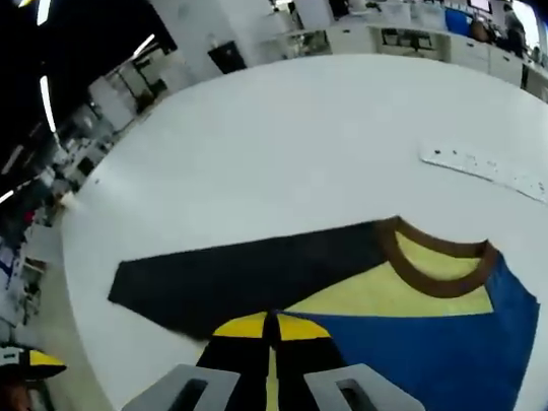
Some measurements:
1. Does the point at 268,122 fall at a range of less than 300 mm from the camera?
no
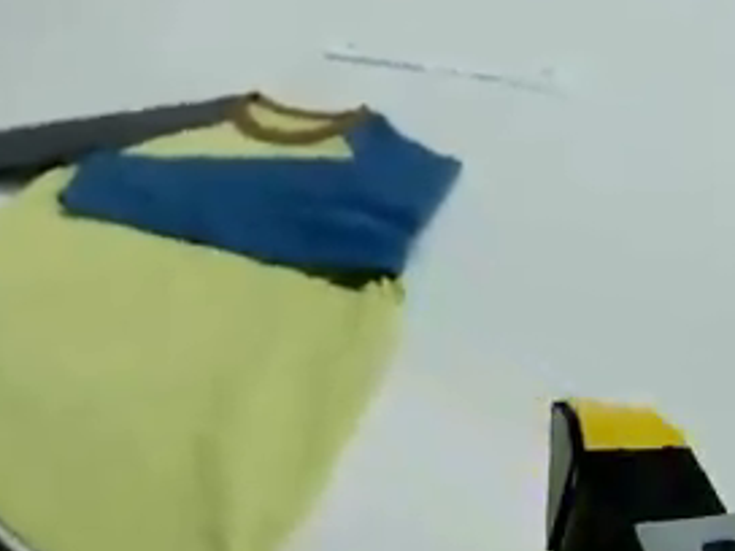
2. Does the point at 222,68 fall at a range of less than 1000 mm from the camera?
yes
